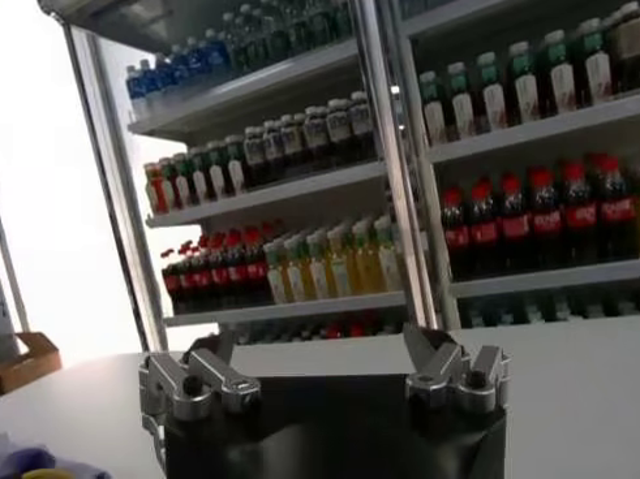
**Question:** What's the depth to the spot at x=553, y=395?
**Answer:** 0.420 metres

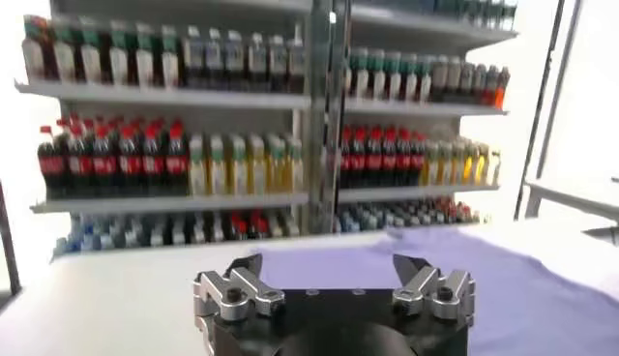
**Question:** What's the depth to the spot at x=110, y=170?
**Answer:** 1.009 metres

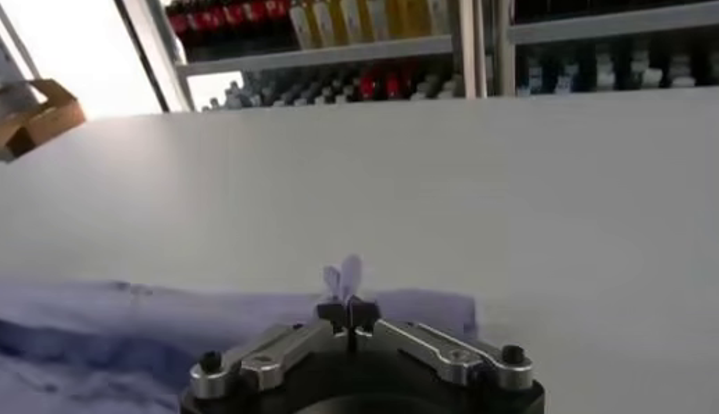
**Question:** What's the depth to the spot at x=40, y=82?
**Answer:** 2.612 metres

